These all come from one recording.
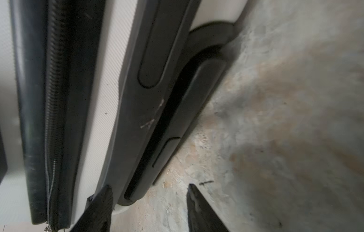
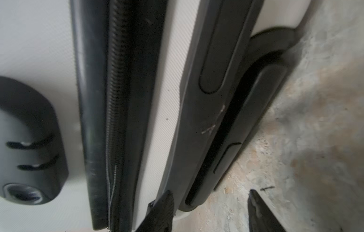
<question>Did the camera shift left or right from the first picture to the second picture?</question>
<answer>left</answer>
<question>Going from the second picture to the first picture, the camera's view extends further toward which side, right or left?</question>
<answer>right</answer>
